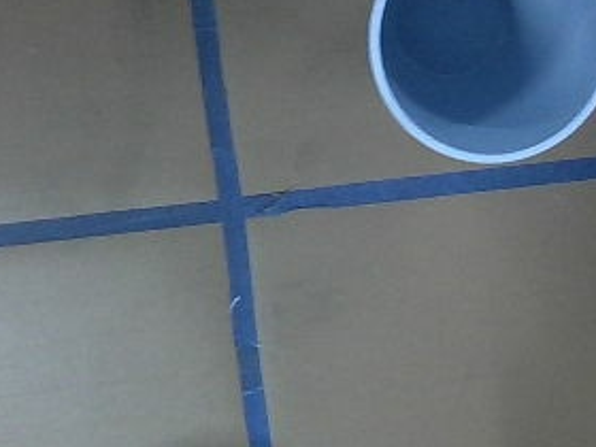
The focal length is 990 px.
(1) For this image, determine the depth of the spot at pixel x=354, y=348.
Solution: Depth: 444 millimeters.
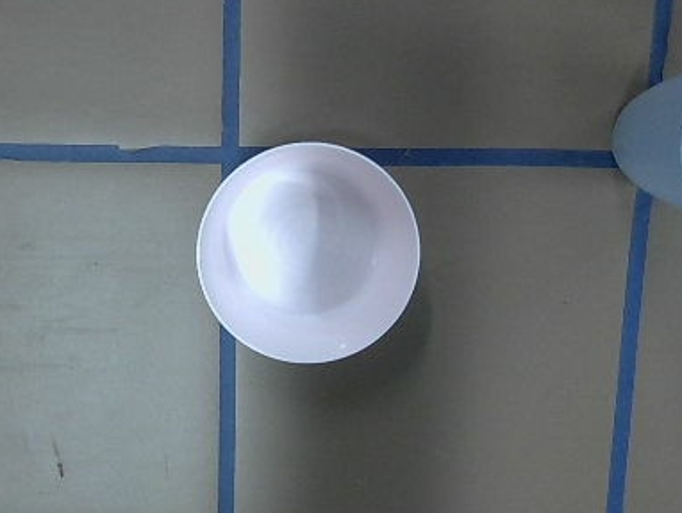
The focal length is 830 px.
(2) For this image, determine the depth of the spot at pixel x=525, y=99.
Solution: Depth: 483 millimeters.
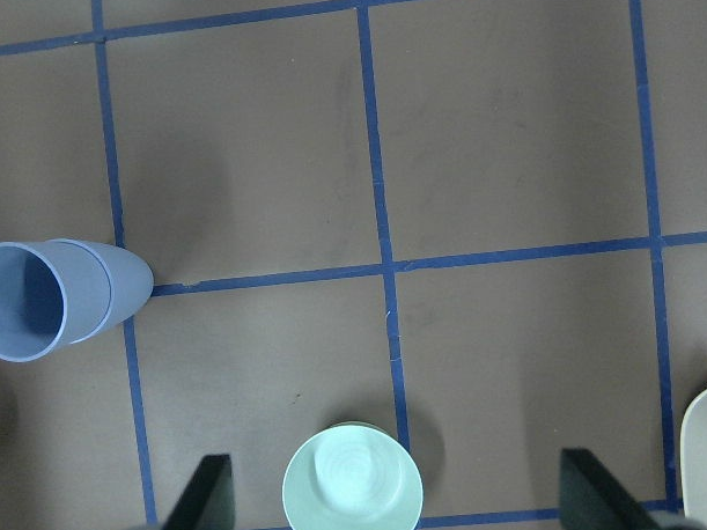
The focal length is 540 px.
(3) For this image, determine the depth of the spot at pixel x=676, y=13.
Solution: Depth: 465 millimeters.
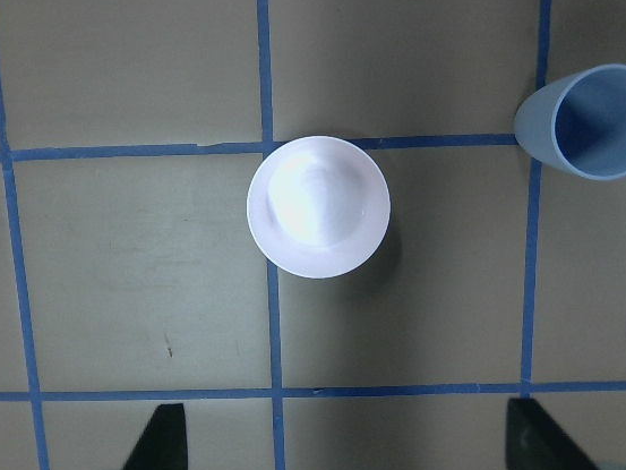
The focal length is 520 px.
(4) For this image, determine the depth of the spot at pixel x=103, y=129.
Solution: Depth: 465 millimeters.
